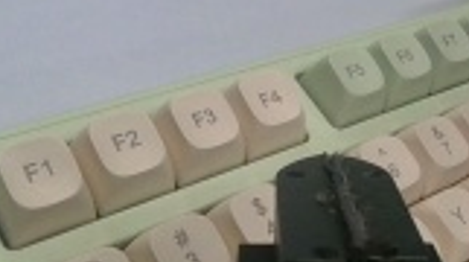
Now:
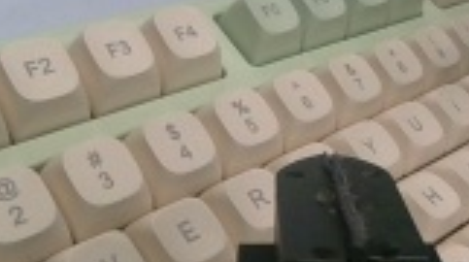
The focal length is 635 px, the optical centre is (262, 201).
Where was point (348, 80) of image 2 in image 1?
[435, 144]
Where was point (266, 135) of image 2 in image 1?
hidden
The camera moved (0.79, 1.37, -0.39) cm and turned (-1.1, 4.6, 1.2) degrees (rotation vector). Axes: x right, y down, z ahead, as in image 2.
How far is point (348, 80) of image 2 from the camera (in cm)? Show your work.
Same point in image 1: (435, 144)
Lens distortion: small
With the camera's turn undone = (435, 144) rotated by (1.1, -4.6, -1.2) degrees = (380, 130)
Shift in y = 130 - 80 = 50 px
Pixels from centre = 130 - 201 = -71 px
Depth = (focal length · move down - pixels from centre · move ahead) / shift = (635 · 1.37 - (-71) · (-0.39)) / 50 = (869.95 - 27.69) / 50 = 842.26 / 50 = 16.8 cm
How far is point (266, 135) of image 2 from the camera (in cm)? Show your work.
Same point in image 1: hidden, so can't triangulate
Estimated depth ≈ 14.7 cm
